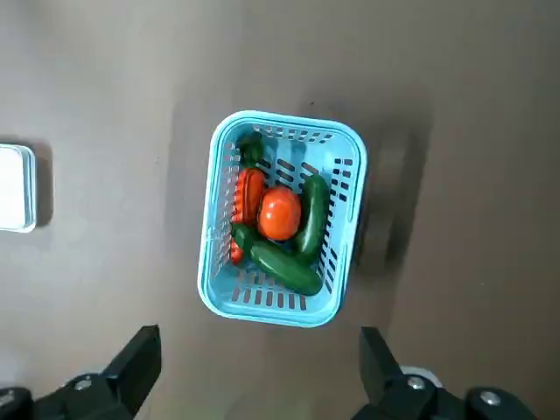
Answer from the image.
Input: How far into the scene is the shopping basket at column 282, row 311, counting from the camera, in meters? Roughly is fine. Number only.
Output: 0.47
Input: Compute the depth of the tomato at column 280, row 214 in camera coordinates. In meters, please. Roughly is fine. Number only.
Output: 0.51
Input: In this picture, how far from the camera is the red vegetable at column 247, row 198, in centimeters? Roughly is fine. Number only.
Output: 54
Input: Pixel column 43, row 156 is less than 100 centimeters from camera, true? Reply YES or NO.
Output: YES.
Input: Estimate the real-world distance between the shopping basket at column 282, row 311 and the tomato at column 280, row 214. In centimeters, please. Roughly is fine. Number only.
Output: 14
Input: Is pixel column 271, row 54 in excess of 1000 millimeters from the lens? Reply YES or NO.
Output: NO.
